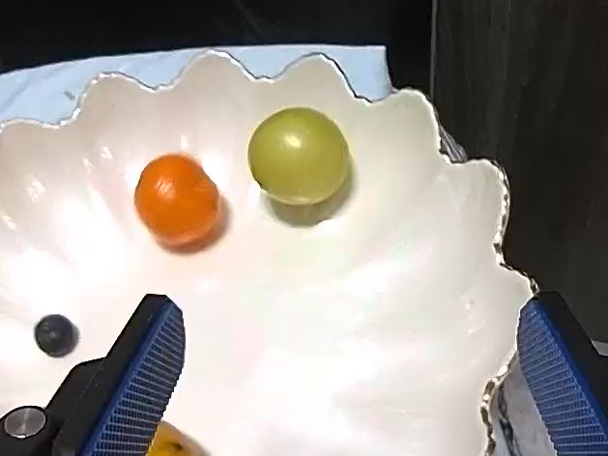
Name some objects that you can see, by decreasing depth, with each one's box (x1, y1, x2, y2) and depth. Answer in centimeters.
orange cherry tomato: [134, 154, 221, 247]; 28.1 cm
green grape: [247, 107, 350, 206]; 27.5 cm
blueberry: [34, 314, 78, 357]; 24.2 cm

